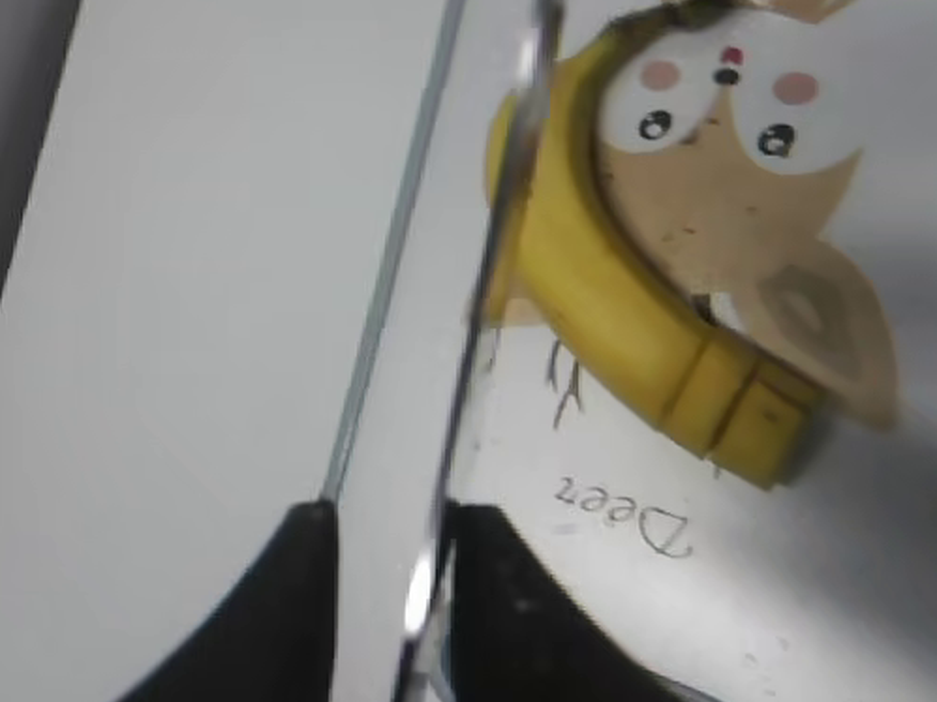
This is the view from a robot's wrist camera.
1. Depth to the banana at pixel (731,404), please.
26.5cm or so.
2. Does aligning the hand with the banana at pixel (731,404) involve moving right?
Yes
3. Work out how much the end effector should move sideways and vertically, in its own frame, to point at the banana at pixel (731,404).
Move 9.8cm right and 4.1cm down.
